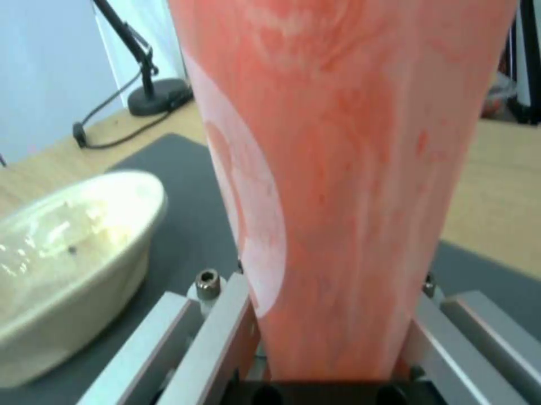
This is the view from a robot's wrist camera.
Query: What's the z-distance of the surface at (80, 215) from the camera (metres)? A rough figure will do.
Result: 0.27 m
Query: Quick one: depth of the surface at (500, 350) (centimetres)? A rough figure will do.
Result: 7 cm
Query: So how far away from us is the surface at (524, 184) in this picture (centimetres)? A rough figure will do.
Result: 29 cm
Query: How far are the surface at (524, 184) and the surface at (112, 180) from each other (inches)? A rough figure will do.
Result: 17 in
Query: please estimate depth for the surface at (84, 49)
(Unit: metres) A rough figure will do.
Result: 0.96 m
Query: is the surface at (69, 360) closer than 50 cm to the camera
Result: yes
